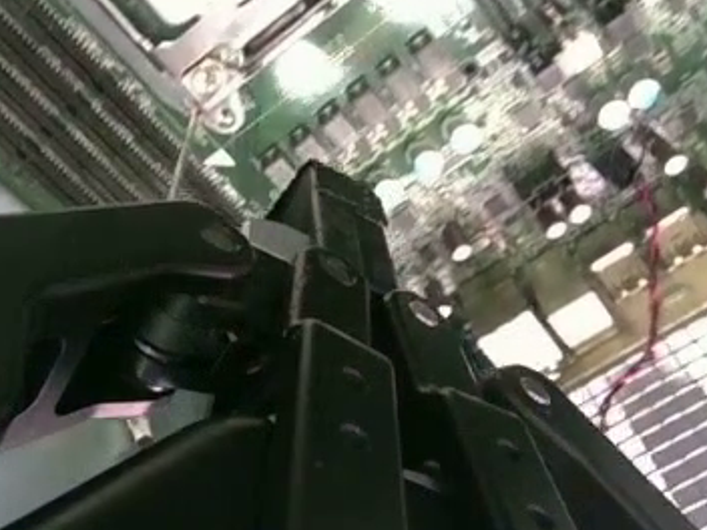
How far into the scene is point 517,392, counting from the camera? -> In this image, the depth of point 517,392 is roughly 122 millimetres.
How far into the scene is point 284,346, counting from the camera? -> In this image, the depth of point 284,346 is roughly 103 millimetres.
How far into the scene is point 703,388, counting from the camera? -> In this image, the depth of point 703,388 is roughly 213 millimetres.
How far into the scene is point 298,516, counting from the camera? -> In this image, the depth of point 298,516 is roughly 70 millimetres.
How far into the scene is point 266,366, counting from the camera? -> In this image, the depth of point 266,366 is roughly 106 millimetres.
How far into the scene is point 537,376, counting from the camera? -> In this image, the depth of point 537,376 is roughly 131 millimetres.
